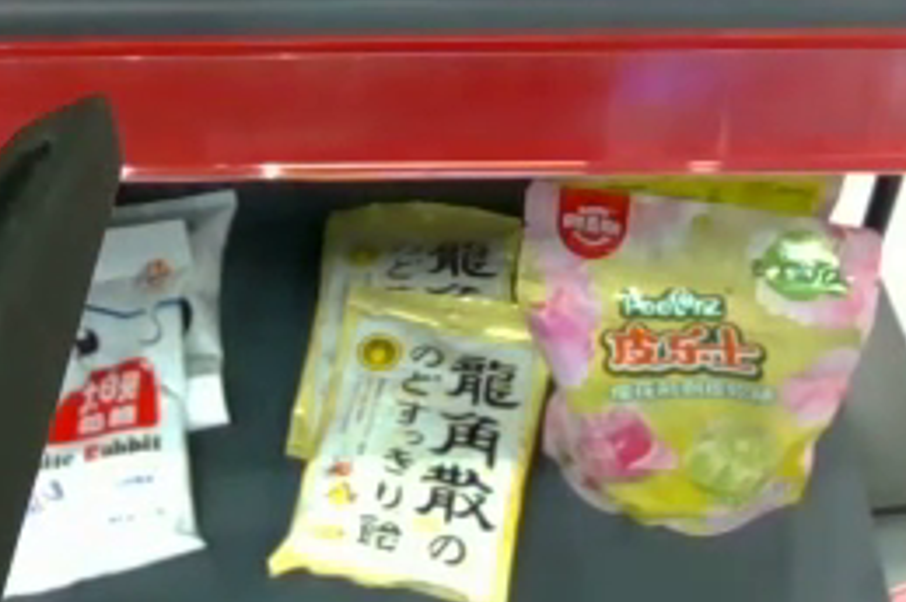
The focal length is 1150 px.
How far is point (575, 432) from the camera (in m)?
0.66
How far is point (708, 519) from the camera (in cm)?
67.7
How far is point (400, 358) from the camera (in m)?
0.73
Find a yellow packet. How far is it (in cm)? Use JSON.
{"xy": [411, 491], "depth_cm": 67.2}
